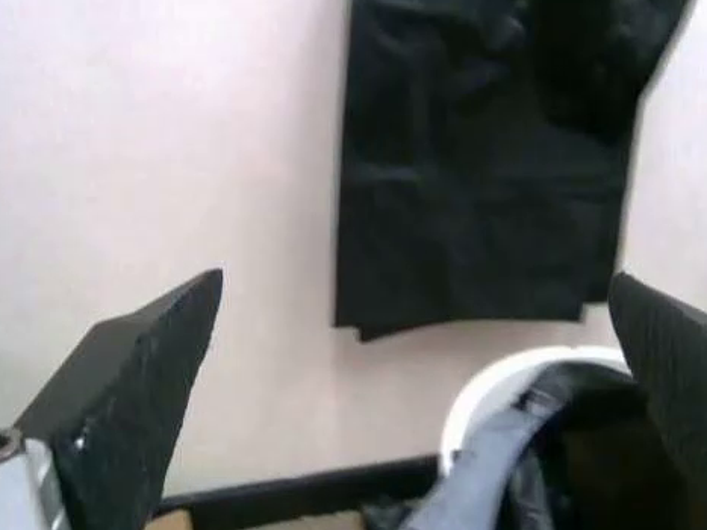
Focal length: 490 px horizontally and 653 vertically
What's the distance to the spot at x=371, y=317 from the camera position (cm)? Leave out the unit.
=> 51.7
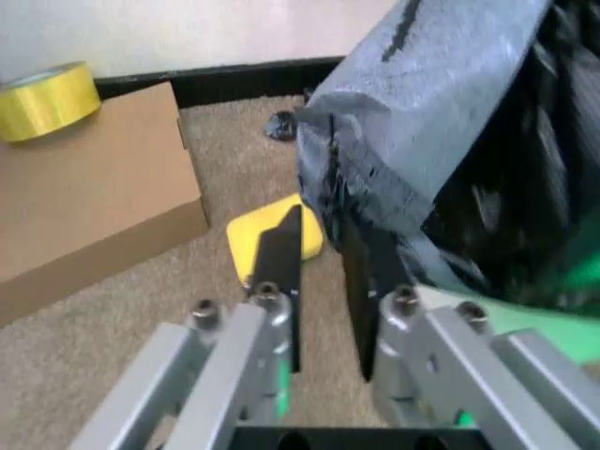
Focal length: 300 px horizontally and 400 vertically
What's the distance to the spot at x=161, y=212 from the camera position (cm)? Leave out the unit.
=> 36.5
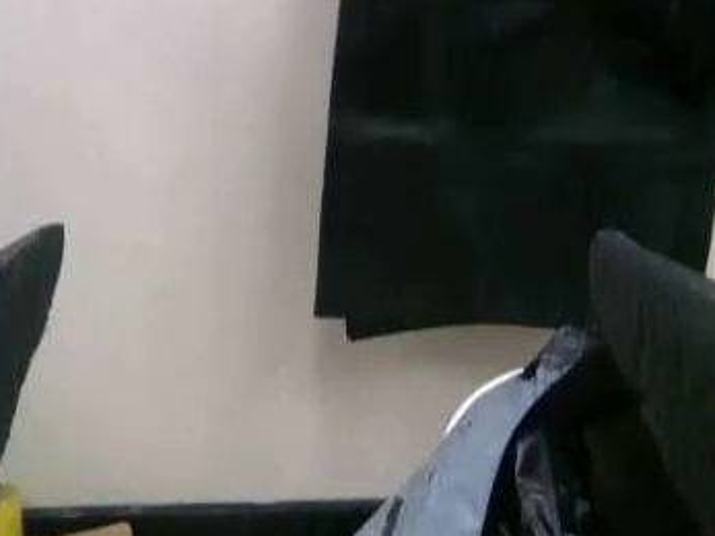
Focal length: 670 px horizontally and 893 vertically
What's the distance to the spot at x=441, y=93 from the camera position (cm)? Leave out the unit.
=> 53.6
